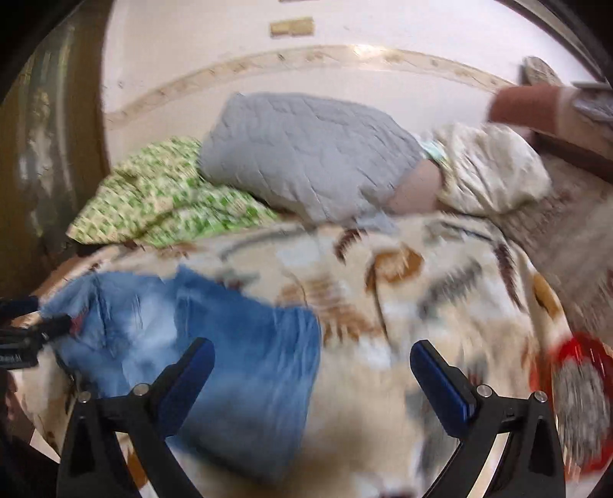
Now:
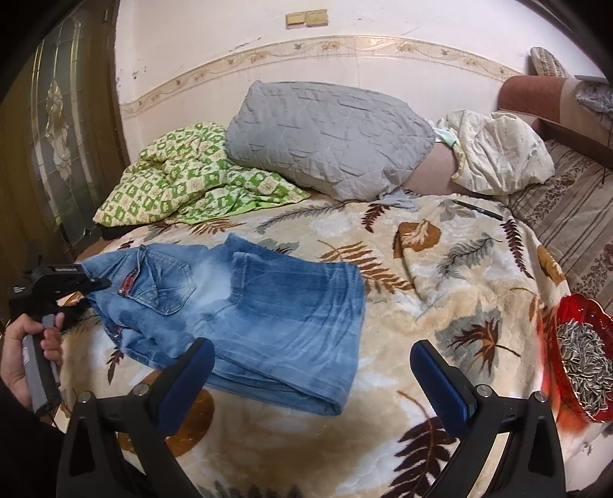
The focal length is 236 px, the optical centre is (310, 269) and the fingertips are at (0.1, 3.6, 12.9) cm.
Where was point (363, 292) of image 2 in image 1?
[319, 342]
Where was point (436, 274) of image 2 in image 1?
[413, 314]
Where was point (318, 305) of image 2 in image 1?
[264, 357]
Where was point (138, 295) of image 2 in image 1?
[86, 335]
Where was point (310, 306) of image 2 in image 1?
[255, 357]
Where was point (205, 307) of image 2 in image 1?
[149, 349]
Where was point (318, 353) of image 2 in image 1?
[257, 416]
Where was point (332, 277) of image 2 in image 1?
[281, 324]
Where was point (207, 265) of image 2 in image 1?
[154, 301]
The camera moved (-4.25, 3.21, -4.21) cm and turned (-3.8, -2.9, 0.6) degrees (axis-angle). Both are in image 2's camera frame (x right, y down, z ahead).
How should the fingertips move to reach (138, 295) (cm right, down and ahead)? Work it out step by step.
In image 1: (86, 335)
Lens distortion: too large to triangulate
Depth by eye ~ 25.6 cm
Right of the camera ~ -23.4 cm
Down from the camera ~ 3.4 cm
Offset = (right, down, depth) - fingertips = (-23.4, 3.4, 25.6) - (0.1, 3.6, 12.9) = (-23.5, -0.2, 12.7) cm
If I closed now, would that point be between the fingertips? no
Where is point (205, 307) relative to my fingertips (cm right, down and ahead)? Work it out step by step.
In image 1: (149, 349)
Lens distortion: too large to triangulate
Depth by eye ~ 27.8 cm
Right of the camera ~ -13.4 cm
Down from the camera ~ 4.8 cm
Offset = (right, down, depth) - fingertips = (-13.4, 4.8, 27.8) - (0.1, 3.6, 12.9) = (-13.5, 1.2, 14.9) cm
If I closed now, would that point be between the fingertips? no
